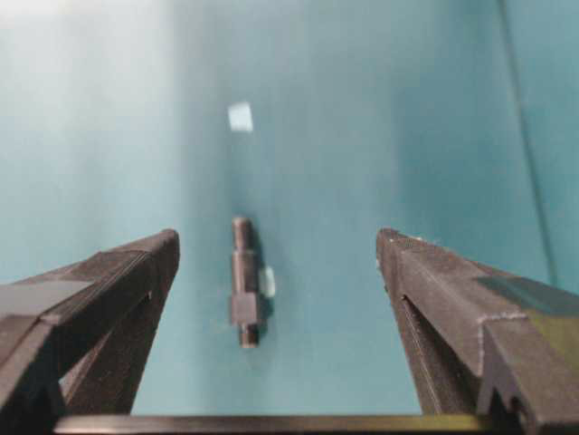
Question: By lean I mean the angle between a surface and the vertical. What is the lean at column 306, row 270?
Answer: 90 degrees.

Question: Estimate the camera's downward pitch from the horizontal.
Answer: 81 degrees.

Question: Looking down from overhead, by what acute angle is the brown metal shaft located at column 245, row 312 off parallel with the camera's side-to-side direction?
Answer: 89 degrees.

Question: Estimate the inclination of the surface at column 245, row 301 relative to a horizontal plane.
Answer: 10 degrees.

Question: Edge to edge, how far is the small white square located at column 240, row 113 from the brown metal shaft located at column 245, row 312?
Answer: 4.8 cm.

